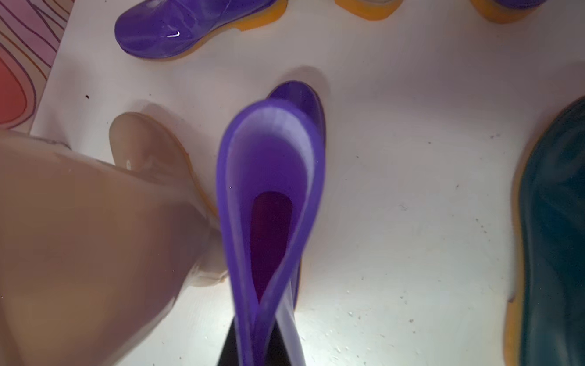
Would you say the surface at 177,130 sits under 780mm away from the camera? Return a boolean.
true
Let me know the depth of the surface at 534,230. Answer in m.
Depth: 0.273m.
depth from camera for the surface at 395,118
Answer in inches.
I'd say 13.0in.
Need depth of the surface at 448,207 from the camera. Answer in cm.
The camera is 31.4cm from the surface at 448,207.
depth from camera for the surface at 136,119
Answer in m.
About 0.348m from the camera.
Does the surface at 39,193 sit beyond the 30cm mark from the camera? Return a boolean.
false
